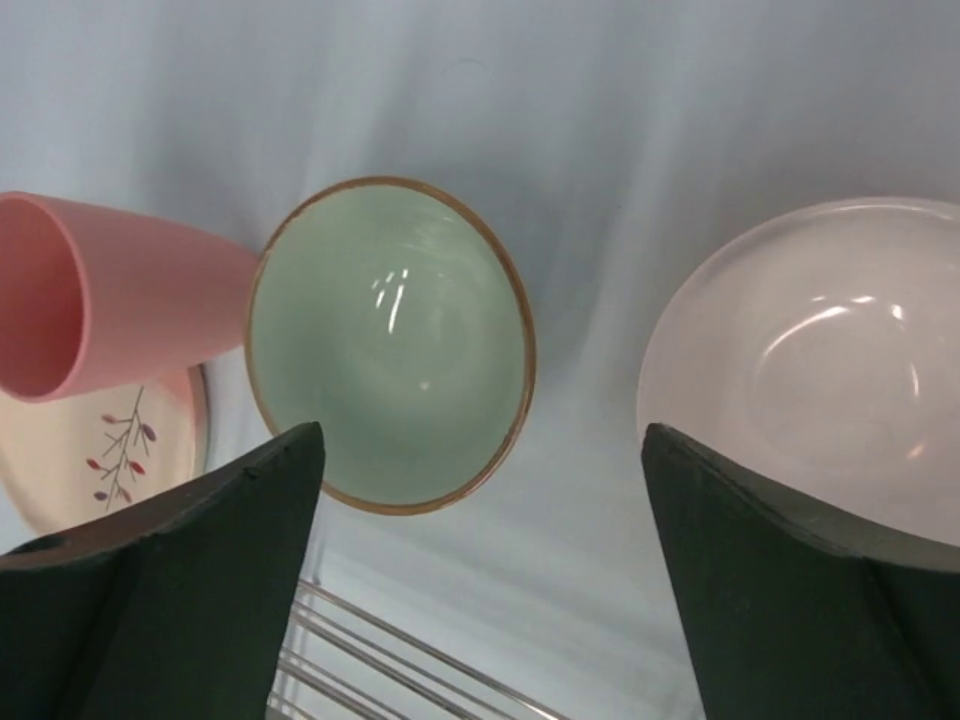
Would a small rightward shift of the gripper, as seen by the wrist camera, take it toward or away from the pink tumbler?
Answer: Away from
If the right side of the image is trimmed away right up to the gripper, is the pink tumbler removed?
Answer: No
